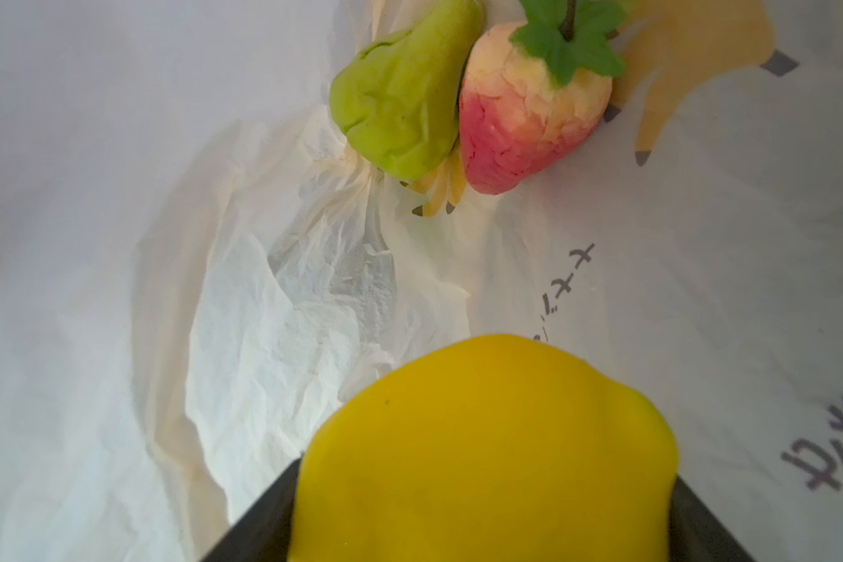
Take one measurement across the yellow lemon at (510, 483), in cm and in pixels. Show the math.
Real size ≈ 6.3 cm
Edges: (298, 483), (673, 483)
Size in pixels = 673 - 298 = 375 px
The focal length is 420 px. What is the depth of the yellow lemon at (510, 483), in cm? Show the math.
Depth = focal length × real size / size in pixels = 420 × 6.3 / 375 = 7.1 cm
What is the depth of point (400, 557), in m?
0.062
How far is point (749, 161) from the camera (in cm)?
12.4
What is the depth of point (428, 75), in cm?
19.1
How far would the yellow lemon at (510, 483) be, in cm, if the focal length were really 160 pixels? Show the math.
Depth = focal length × real size / size in pixels = 160 × 6.3 / 375 = 2.7 cm
